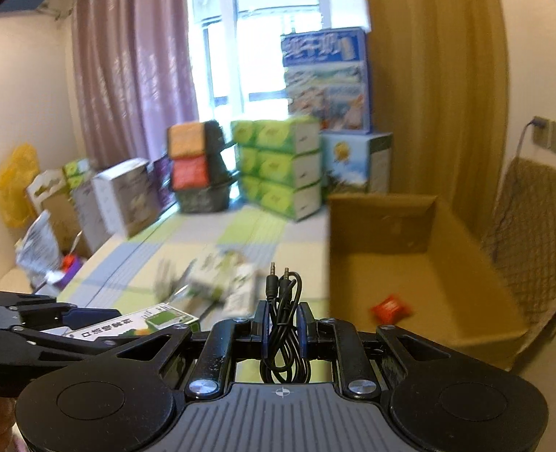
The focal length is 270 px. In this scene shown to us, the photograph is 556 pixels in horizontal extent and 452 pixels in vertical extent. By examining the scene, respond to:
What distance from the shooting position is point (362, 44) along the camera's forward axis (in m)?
0.51

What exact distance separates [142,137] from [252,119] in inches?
49.76

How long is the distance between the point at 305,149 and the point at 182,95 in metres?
1.23

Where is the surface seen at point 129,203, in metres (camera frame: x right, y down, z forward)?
(-0.401, -0.065, 0.658)

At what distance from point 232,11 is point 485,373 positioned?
198.8cm

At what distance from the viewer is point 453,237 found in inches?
14.67

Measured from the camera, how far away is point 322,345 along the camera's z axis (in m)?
0.09

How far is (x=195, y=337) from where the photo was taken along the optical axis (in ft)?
0.28

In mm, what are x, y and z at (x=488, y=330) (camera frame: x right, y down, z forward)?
(255, 122, 239)

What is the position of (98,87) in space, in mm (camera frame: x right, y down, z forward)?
(-1279, -1013, 1449)

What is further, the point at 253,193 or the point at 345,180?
the point at 253,193

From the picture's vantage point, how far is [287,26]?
1972mm

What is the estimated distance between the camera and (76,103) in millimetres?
1521

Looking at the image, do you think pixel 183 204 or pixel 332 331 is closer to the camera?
pixel 332 331

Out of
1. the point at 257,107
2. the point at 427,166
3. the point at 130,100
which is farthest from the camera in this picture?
the point at 257,107

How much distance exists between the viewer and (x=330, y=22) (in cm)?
121.3

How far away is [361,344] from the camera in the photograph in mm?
73

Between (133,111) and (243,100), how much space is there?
28.59 inches

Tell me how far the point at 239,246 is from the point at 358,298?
0.29 meters

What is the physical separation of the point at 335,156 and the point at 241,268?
1.191 ft

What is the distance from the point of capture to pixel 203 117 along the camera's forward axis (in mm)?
1493

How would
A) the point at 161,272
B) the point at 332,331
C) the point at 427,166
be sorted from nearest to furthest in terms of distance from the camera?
the point at 332,331
the point at 161,272
the point at 427,166

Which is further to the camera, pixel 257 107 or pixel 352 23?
pixel 257 107
